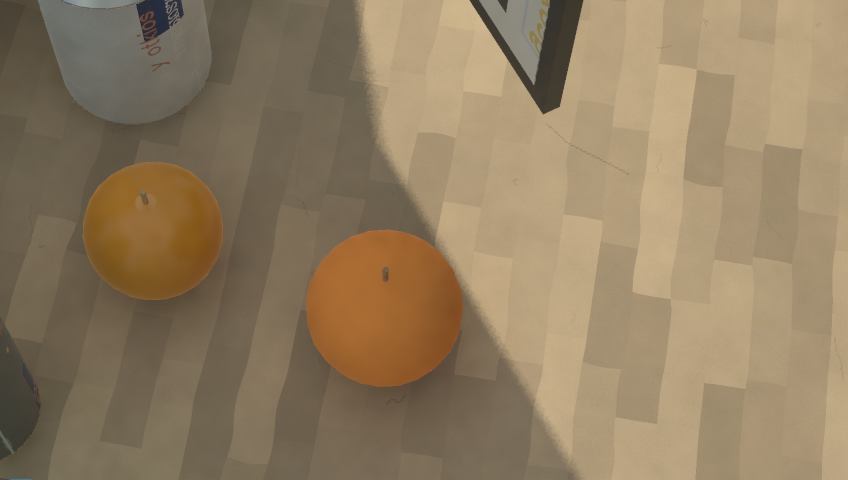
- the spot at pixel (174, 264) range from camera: 70cm.
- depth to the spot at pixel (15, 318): 74cm.
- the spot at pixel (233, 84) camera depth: 79cm.
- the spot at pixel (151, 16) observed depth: 70cm.
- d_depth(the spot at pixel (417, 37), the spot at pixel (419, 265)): 12cm.
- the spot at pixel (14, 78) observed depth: 79cm.
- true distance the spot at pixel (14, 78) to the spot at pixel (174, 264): 16cm.
